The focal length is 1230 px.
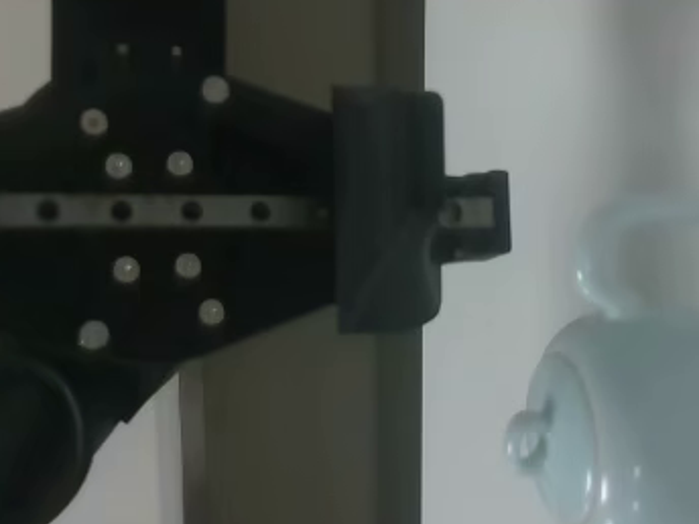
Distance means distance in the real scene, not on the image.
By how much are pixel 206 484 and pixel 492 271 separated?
67.9 cm

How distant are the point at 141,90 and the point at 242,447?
989 mm

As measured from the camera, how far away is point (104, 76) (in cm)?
26.3

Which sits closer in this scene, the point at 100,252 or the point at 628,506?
the point at 100,252

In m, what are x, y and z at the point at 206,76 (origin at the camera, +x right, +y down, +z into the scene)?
(-0.030, -0.040, 0.265)

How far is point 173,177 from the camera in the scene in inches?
10.42

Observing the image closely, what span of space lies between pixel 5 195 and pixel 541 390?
0.491 ft

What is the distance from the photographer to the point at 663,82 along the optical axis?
0.43 meters

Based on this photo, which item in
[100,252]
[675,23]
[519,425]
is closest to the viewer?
[100,252]

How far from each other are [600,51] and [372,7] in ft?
2.36

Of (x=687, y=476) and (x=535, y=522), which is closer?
(x=687, y=476)

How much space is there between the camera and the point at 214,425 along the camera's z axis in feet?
3.99

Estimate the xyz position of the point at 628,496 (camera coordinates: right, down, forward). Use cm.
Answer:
(7.0, 5.8, 30.6)

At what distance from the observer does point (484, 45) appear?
61.4 centimetres

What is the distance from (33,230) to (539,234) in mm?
331

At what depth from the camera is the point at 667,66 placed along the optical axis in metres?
0.43

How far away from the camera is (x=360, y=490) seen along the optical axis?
1.25 m

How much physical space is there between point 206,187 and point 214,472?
993mm

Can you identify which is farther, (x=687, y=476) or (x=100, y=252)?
(x=687, y=476)

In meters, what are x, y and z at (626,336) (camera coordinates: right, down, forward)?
(0.071, 0.019, 0.314)

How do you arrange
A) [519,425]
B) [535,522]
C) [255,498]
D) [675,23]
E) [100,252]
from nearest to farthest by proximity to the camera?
[100,252], [519,425], [675,23], [535,522], [255,498]

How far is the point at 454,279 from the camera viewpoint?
26.66 inches

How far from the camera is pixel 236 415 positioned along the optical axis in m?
1.22
